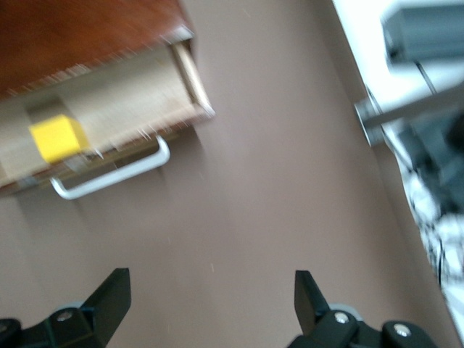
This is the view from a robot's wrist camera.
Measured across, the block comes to 6.3cm.
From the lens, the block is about 37.8cm away.
